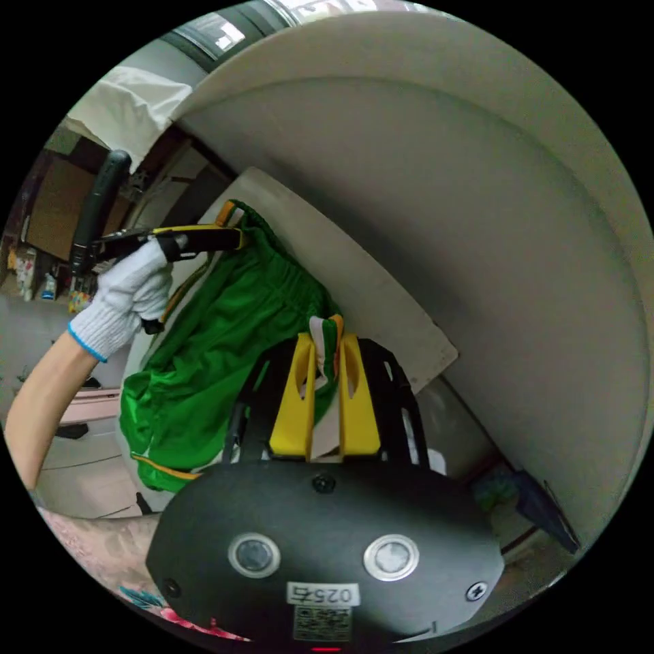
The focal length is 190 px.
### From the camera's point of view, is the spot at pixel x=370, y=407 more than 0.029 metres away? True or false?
true

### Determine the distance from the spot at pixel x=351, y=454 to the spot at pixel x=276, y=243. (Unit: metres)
0.214 metres

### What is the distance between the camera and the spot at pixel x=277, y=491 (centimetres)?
4.1 centimetres

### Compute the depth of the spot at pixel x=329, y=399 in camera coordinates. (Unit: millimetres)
181 millimetres

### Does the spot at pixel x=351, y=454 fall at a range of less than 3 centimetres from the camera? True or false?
false

